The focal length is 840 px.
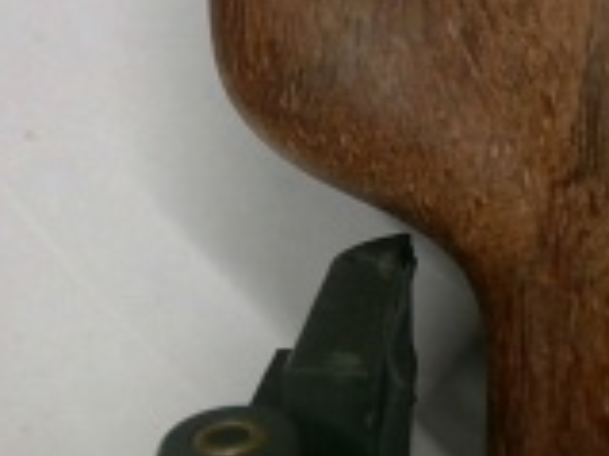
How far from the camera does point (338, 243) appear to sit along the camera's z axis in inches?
4.70

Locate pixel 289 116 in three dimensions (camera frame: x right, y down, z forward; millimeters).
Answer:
(-1, -11, 82)

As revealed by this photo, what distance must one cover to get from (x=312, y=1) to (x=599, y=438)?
0.05 meters

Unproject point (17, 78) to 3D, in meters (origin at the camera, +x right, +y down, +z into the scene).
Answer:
(-0.043, -0.023, 0.140)

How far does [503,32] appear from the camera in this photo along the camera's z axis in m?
0.07

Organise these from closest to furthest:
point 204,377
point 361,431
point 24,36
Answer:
point 361,431, point 204,377, point 24,36

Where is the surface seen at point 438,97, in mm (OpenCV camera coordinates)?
(12, -12, 76)

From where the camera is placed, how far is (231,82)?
0.280 ft

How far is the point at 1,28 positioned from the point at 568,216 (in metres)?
0.10

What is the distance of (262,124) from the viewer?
0.08 metres

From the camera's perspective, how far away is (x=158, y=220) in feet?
0.42

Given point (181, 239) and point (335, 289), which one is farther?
point (181, 239)

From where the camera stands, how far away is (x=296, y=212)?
12.4 centimetres

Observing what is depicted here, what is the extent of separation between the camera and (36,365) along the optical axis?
4.80 inches

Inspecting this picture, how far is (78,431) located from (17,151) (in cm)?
4.4

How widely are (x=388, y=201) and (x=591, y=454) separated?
30 mm

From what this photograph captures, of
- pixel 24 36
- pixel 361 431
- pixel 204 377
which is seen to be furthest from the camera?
pixel 24 36

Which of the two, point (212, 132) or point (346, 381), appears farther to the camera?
point (212, 132)

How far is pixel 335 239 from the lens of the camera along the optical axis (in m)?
0.12

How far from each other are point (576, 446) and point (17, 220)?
0.09 metres

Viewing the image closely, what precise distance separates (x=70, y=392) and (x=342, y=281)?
2.04 inches

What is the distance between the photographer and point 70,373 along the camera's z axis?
121 millimetres

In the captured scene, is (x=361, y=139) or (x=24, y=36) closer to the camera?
(x=361, y=139)
